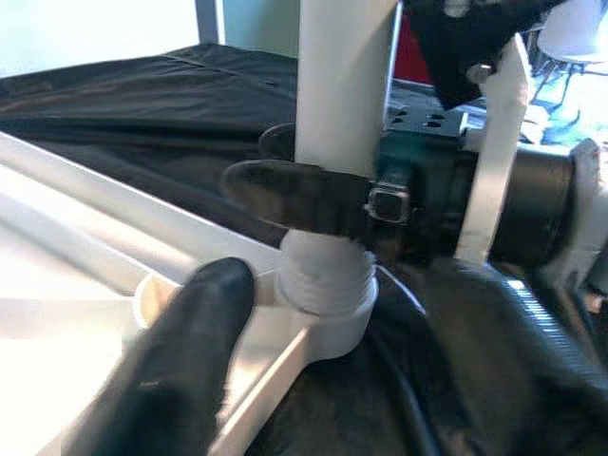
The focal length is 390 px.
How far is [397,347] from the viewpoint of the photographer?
0.644 ft

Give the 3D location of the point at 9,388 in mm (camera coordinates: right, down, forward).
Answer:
(-129, 69, 166)

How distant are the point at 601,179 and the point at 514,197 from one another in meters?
0.025

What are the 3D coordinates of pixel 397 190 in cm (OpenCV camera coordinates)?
(3.1, -1.3, 12.7)

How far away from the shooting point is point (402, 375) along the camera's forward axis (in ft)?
0.600

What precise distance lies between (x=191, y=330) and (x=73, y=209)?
27.0 centimetres

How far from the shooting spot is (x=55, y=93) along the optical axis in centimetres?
53.8

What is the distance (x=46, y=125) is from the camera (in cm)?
43.6

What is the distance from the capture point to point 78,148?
1.387 ft

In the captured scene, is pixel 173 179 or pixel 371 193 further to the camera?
pixel 173 179

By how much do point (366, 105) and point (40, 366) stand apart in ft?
0.603

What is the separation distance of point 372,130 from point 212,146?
0.316m

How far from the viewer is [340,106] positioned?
0.444 feet

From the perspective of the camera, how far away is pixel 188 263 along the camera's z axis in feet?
0.776

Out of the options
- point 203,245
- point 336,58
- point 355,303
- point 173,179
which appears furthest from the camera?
point 173,179

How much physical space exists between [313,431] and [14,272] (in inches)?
7.83

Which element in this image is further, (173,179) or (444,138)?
(173,179)

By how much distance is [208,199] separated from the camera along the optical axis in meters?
0.330

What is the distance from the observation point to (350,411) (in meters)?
0.170

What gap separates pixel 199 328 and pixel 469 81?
115mm

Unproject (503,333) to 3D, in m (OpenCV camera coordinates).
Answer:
(0.036, 0.018, 0.067)

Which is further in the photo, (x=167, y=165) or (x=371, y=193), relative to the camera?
(x=167, y=165)

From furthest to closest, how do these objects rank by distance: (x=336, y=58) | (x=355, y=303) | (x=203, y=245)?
(x=203, y=245) > (x=355, y=303) > (x=336, y=58)
